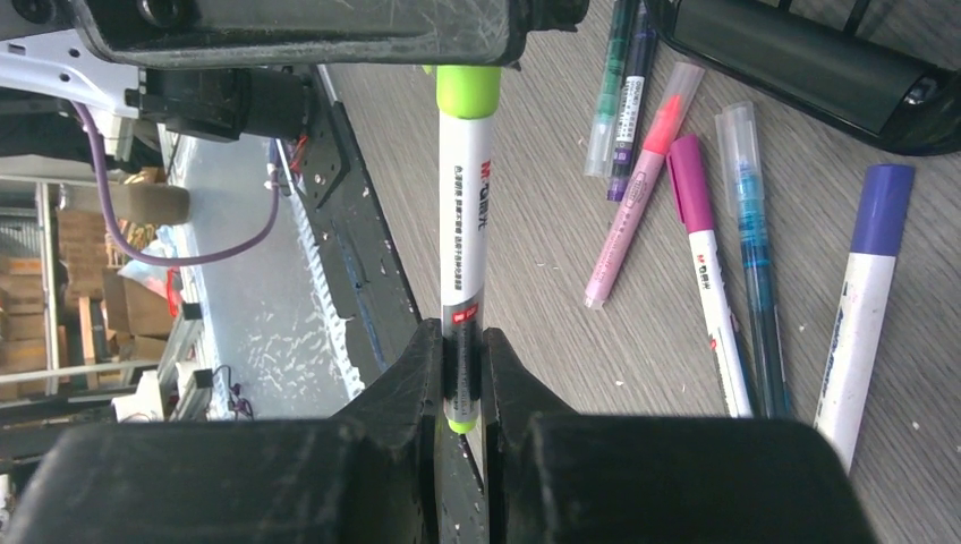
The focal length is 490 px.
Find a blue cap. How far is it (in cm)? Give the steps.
Pixel: (889, 178)
Edge pixels: (873, 254), (892, 164)
Apparent span = √((892 - 873)² + (254 - 164)²) = 92 px
Physical span ≈ 3.0 cm
Distance = focal length × physical span / apparent span = 490 × 3.0 / 92 = 16.0 cm
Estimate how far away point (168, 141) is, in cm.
94.1
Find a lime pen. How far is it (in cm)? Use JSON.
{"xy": [468, 84], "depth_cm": 8.3}
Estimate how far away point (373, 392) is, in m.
0.092
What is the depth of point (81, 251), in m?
3.395
